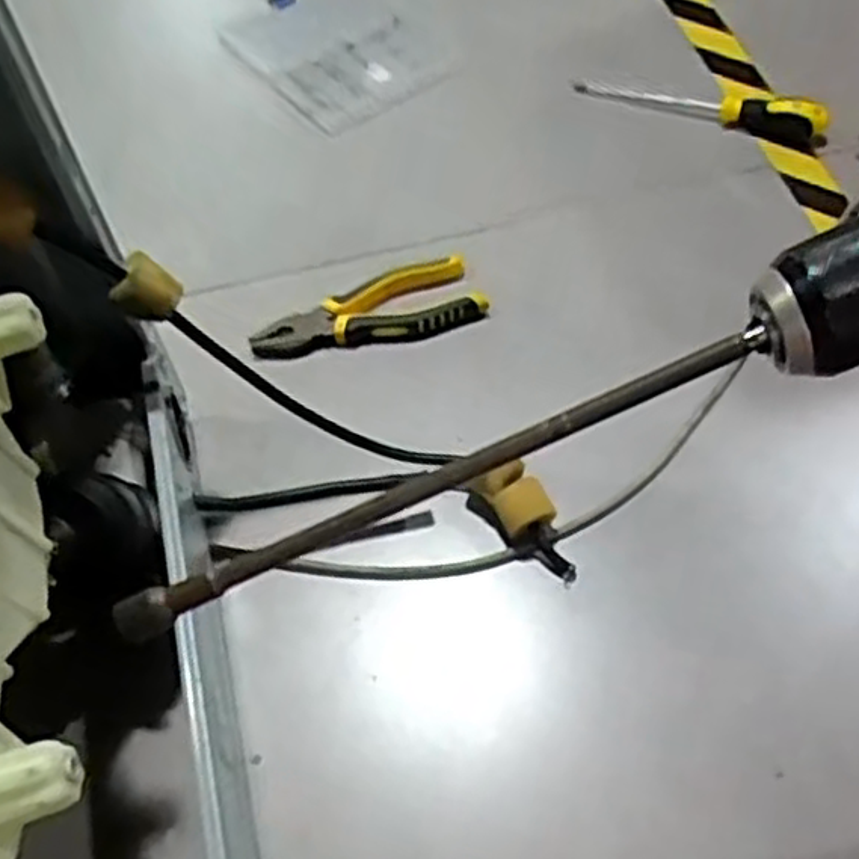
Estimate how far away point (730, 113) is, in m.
0.925
